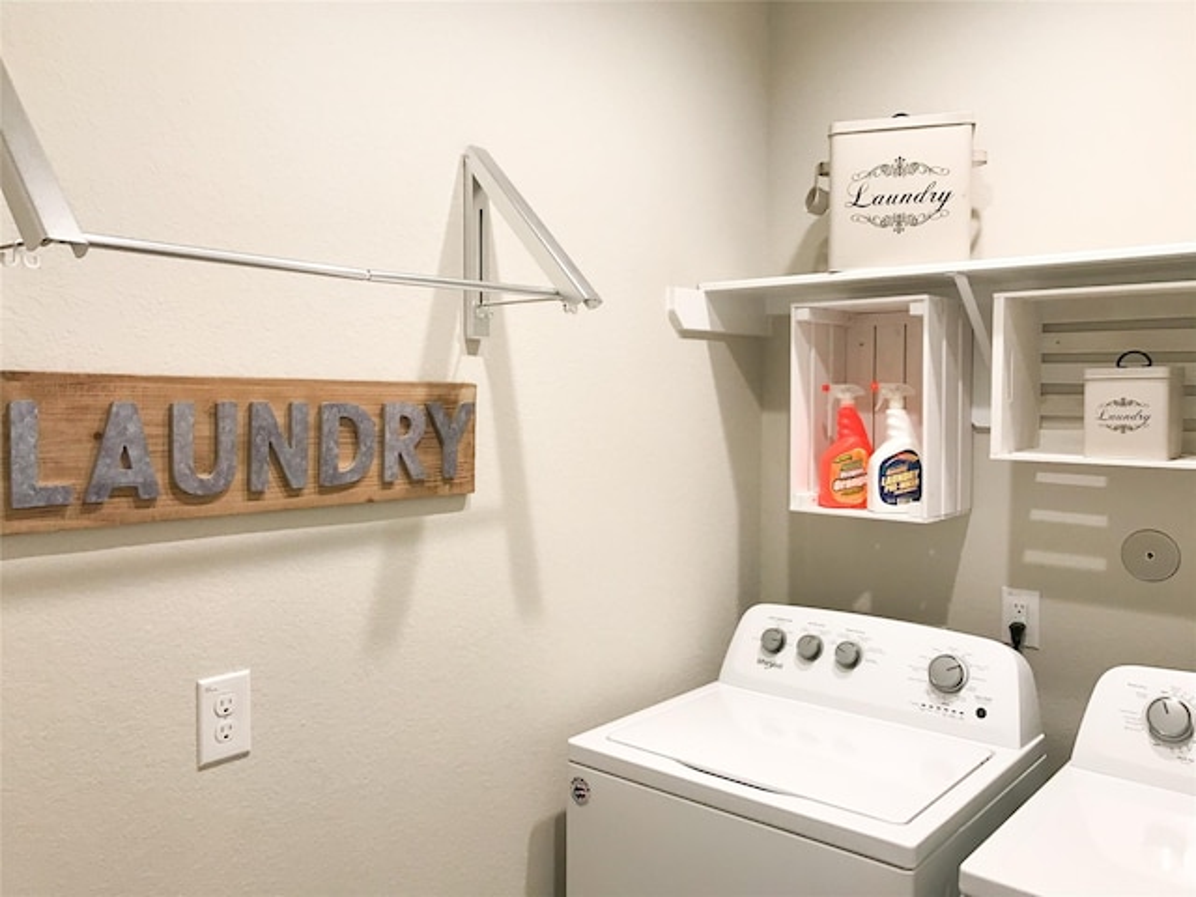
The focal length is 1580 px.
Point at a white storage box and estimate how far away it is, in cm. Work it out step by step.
Location: (899, 191)
Edge pixels: (828, 255), (974, 122)
Apparent size = √((974 - 828)² + (255 - 122)²) = 197 px
Actual size ≈ 36.0 cm
Distance from the camera = focal length · actual size / apparent size = 1580 · 36.0 / 197 = 288.7 cm
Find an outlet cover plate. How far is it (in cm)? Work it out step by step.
Location: (223, 718)
Edge pixels: (215, 763), (227, 673)
Apparent size = √((227 - 215)² + (763 - 673)²) = 91 px
Actual size ≈ 13.5 cm
Distance from the camera = focal length · actual size / apparent size = 1580 · 13.5 / 91 = 234.4 cm
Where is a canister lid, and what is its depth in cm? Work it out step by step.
Location: (901, 122)
Edge pixels: (830, 128), (974, 116)
Apparent size = √((974 - 830)² + (128 - 116)²) = 144 px
Actual size ≈ 26.3 cm
Distance from the camera = focal length · actual size / apparent size = 1580 · 26.3 / 144 = 288.6 cm
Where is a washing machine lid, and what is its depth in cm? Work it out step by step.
Location: (806, 752)
Edge pixels: (615, 729), (978, 767)
Apparent size = √((978 - 615)² + (767 - 729)²) = 365 px
Actual size ≈ 62.4 cm
Distance from the camera = focal length · actual size / apparent size = 1580 · 62.4 / 365 = 270.1 cm
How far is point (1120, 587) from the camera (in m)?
2.869
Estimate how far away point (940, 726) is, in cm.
279.0
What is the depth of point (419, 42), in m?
2.580
